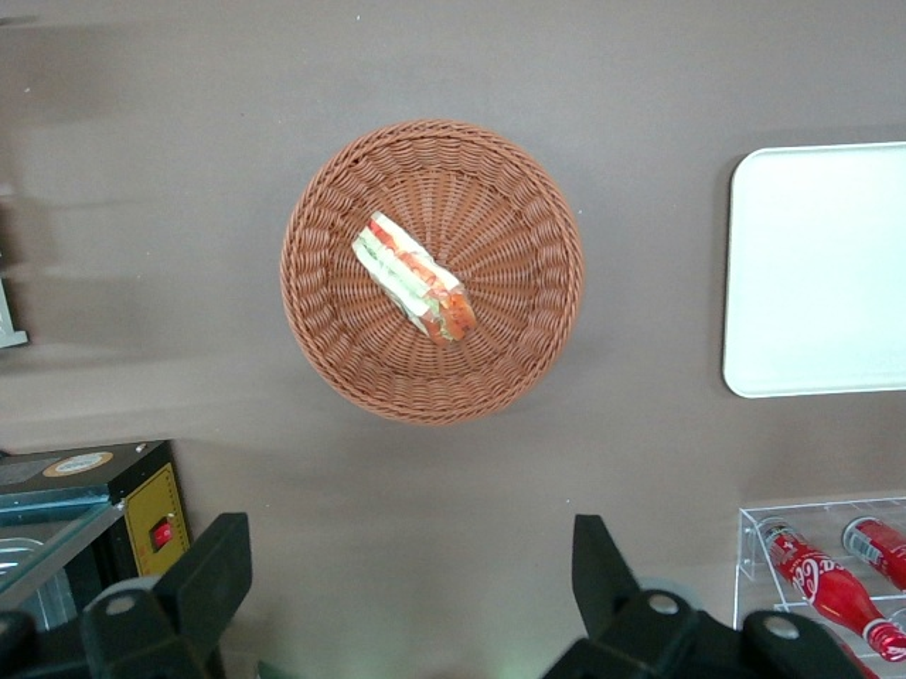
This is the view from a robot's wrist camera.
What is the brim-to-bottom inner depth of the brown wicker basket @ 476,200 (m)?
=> 0.047 m
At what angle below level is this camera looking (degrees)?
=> 80°
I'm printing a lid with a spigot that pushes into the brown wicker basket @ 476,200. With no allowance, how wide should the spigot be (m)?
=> 0.277 m
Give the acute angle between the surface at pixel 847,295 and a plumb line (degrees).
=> 90°
